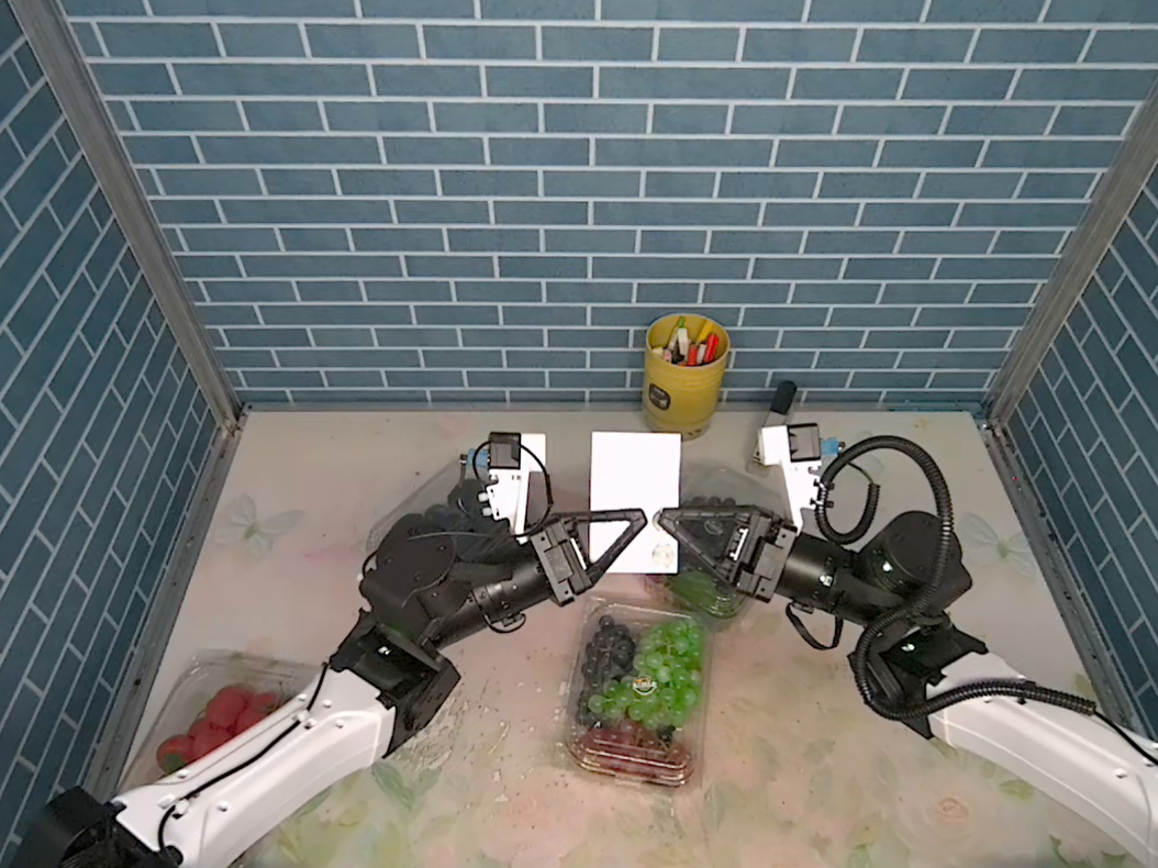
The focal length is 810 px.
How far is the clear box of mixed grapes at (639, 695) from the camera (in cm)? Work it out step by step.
True size ≈ 20.3 cm
Opposite edges: (635, 784), (643, 606)
Apparent size = √((643 − 635)² + (784 − 606)²) = 178 px
Distance = focal length × true size ÷ apparent size = 810 × 20.3 ÷ 178 = 92.4 cm
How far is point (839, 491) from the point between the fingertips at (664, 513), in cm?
14.8
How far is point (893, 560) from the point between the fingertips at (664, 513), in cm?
18.9
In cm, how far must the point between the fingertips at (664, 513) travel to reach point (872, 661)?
20.1
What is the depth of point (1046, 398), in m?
1.17
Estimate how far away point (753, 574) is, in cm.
63.6
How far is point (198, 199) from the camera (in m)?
1.00
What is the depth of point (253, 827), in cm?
48.7
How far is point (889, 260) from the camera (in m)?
1.08
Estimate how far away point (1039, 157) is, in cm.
96.6
